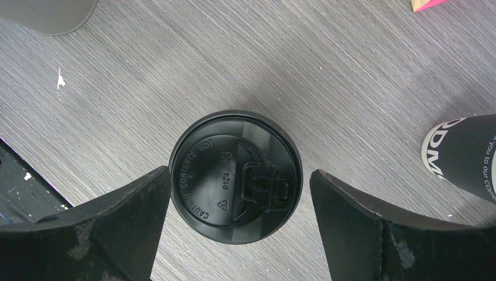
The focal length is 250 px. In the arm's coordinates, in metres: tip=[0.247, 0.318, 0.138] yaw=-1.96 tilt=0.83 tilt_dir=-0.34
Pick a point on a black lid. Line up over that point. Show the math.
Black lid: pixel (236, 172)
Spot straight below the gripper: (239, 174)
Error right in the image: about -0.002 m
Error up in the image: about 0.001 m
Image right, in the arm's axes = (cos(yaw), sin(yaw)) = (cos(-1.96), sin(-1.96)) = (-0.379, -0.925)
Image up, in the arm's axes = (-sin(yaw), cos(yaw)) = (0.925, -0.379)
Move = error right * image right + error up * image up = -0.002 * (-0.379, -0.925) + 0.001 * (0.925, -0.379) = (0.002, 0.001) m
Target = tip + move = (0.247, 0.318) + (0.002, 0.001) = (0.249, 0.319) m
Length of the move = sqrt(0.002^2 + 0.001^2) = 0.002 m
Lined up before the move (within 0.02 m)? 0.002 < 0.02, so yes
